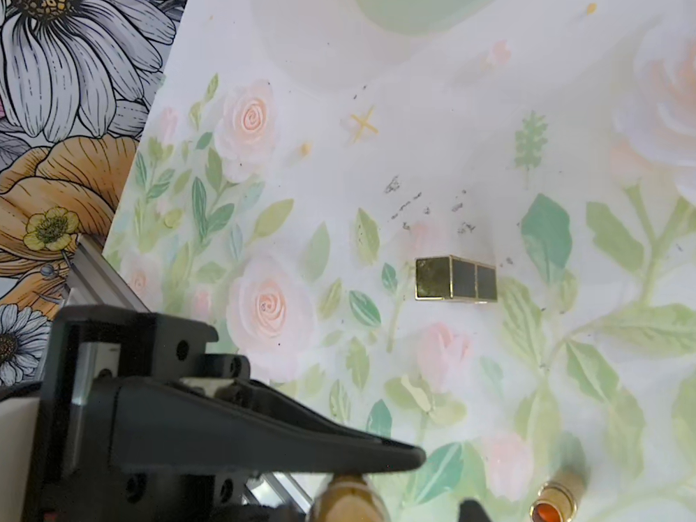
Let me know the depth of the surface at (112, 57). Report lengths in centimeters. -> 58.2 centimeters
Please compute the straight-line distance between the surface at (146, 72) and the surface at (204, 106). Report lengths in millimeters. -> 148 millimeters
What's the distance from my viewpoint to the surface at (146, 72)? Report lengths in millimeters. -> 615 millimeters
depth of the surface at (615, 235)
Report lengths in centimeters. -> 27.3 centimeters
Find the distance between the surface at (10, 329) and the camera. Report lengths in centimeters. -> 64.1 centimeters
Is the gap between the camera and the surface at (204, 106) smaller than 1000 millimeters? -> yep
